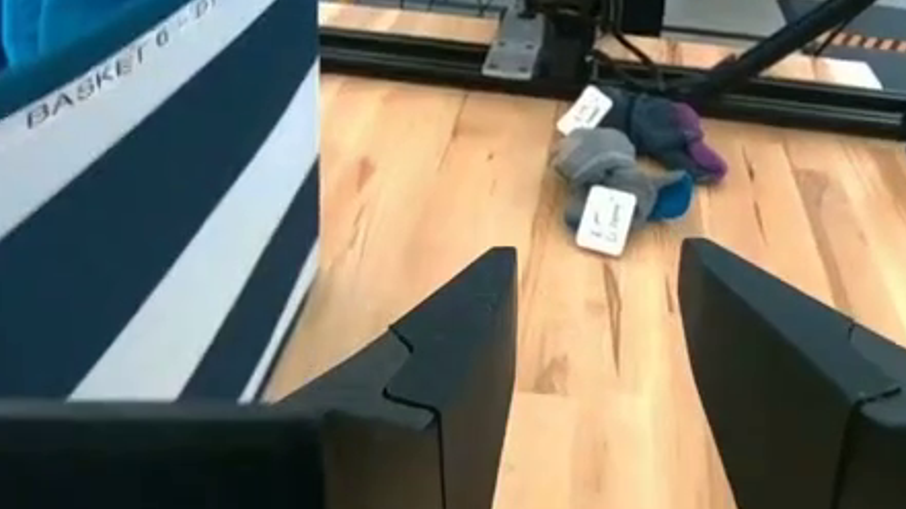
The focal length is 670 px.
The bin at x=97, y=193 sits 156mm from the gripper's fingertips.
